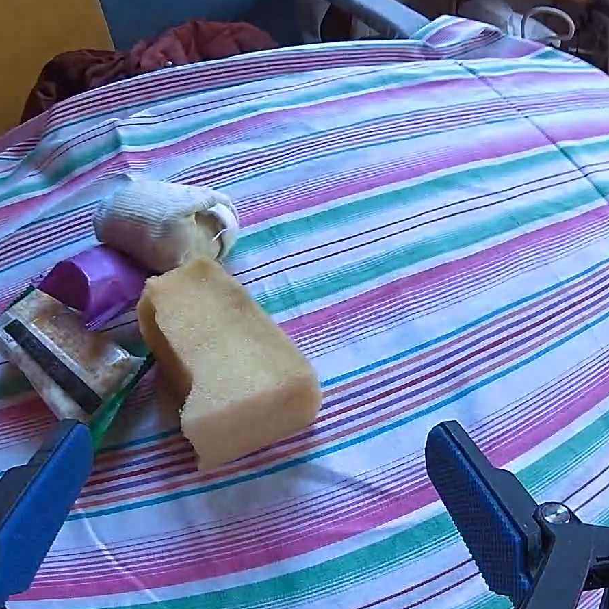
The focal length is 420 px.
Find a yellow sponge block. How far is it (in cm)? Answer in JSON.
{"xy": [247, 386], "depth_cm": 14.9}
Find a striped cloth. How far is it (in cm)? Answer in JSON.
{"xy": [475, 232], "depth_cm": 22.8}
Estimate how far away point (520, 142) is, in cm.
26.9
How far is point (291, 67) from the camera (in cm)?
35.4
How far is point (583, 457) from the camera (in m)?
0.146
